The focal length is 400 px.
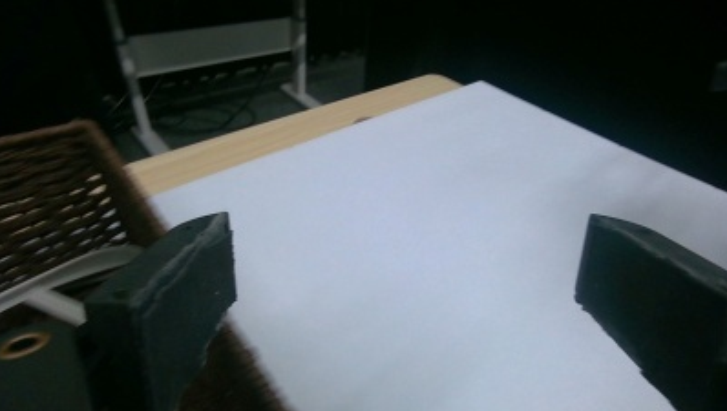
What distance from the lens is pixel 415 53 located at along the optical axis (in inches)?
55.86

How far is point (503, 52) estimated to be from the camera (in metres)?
1.068

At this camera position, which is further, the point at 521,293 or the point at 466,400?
the point at 521,293

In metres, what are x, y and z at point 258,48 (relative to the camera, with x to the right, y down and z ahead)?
(-0.470, -0.704, 1.781)

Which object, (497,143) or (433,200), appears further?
(497,143)

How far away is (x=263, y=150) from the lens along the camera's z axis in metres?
0.511

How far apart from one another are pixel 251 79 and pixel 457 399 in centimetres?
219.9

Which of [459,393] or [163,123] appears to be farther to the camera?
[163,123]

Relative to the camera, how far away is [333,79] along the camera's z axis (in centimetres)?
226.8

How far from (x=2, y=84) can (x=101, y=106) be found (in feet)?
0.820

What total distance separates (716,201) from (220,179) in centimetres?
58.2

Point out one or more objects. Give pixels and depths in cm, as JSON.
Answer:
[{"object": "basket", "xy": [39, 198], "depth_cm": 27.0}]

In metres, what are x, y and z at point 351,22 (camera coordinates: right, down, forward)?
(-0.074, -1.138, 2.468)

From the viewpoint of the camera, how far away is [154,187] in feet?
1.446

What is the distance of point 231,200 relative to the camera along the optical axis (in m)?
0.401

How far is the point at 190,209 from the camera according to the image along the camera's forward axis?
0.387m

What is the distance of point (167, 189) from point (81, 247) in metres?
0.141

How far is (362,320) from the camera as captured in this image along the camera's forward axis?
311mm
